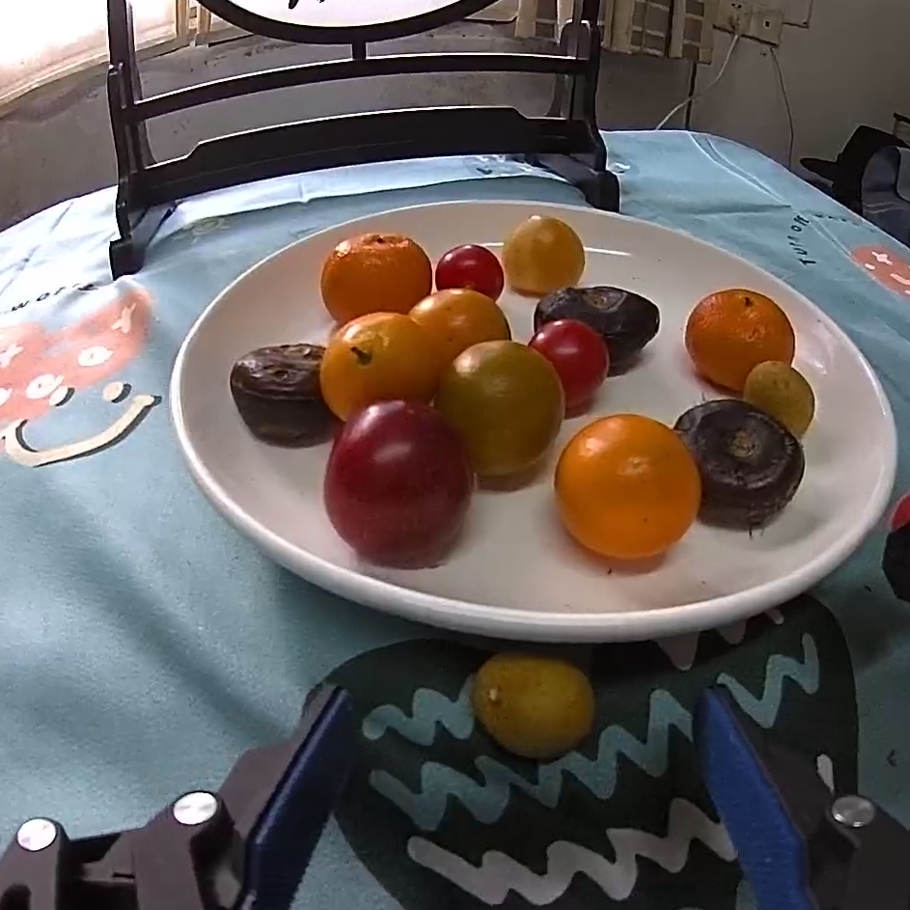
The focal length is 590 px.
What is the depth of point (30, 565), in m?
0.146
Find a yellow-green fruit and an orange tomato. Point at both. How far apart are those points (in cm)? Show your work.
Yellow-green fruit: at (531, 702), depth ≈ 12.2 cm
Orange tomato: at (627, 480), depth ≈ 14.2 cm
Gap in the image plane ≈ 5.4 cm
Depth gap = 14.2 - 12.2 = 2.0 cm
Total distance = √(gap in the image plane² + depth gap²) = √(5.4² + 2.0²) = 5.8 cm
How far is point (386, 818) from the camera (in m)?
0.120
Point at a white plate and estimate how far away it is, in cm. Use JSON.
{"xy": [514, 575], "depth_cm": 15.6}
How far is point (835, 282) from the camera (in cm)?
31.3
